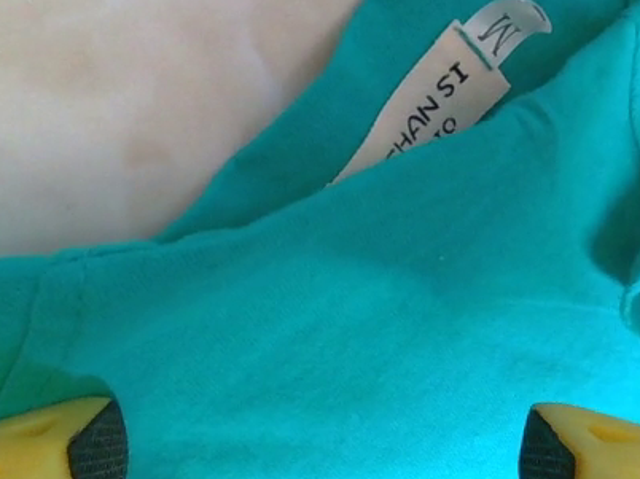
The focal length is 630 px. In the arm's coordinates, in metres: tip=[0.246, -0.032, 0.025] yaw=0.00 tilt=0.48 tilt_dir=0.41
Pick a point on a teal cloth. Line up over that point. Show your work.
Teal cloth: pixel (323, 357)
Going straight down, the gripper lands at: (301, 405)
Error right in the picture ≈ 0.004 m
Error up in the picture ≈ 0.007 m
Picture right, in the arm's axes = (cos(yaw), sin(yaw)) = (cos(0.00), sin(0.00)) = (1.000, 0.000)
Picture up, in the arm's axes = (-sin(yaw), cos(yaw)) = (0.000, 1.000)
Move = error right × picture right + error up × picture up = 0.004 × (1.000, 0.000) + 0.007 × (0.000, 1.000) = (0.004, 0.007) m
Goal = tip + move = (0.246, -0.032) + (0.004, 0.007) = (0.250, -0.025) m
Distance to move = √(0.004² + 0.007²) = 0.008 m
Lined up to begin with (within 0.02 m)? 0.008 < 0.02, so yes
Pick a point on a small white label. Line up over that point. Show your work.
Small white label: pixel (456, 85)
Going straight down, the gripper lands at: (301, 405)
Error right in the picture ≈ 0.028 m
Error up in the picture ≈ 0.049 m
Picture right, in the arm's axes = (cos(yaw), sin(yaw)) = (cos(0.00), sin(0.00)) = (1.000, 0.000)
Picture up, in the arm's axes = (-sin(yaw), cos(yaw)) = (0.000, 1.000)
Move = error right × picture right + error up × picture up = 0.028 × (1.000, 0.000) + 0.049 × (0.000, 1.000) = (0.028, 0.049) m
Goal = tip + move = (0.246, -0.032) + (0.028, 0.049) = (0.274, 0.017) m
Distance to move = √(0.028² + 0.049²) = 0.056 m
Lined up to begin with (within 0.02 m)? 0.056 ≥ 0.02, so no
